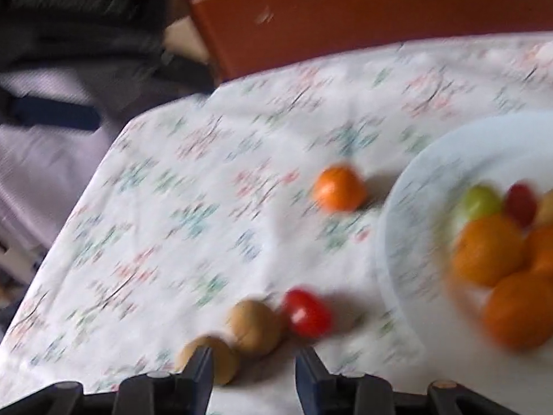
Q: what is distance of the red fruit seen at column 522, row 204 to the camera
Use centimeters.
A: The depth is 17.7 centimeters.
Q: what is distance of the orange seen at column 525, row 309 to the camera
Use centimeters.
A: The depth is 13.7 centimeters.
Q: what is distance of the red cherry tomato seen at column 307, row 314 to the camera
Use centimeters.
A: The depth is 19.6 centimeters.
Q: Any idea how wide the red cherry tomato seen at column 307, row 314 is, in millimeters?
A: It measures about 20 millimeters.
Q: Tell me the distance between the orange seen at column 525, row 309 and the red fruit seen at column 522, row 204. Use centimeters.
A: Around 6.8 centimeters, point to point.
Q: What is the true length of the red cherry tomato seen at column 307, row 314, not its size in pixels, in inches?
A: Roughly 1.1 inches.
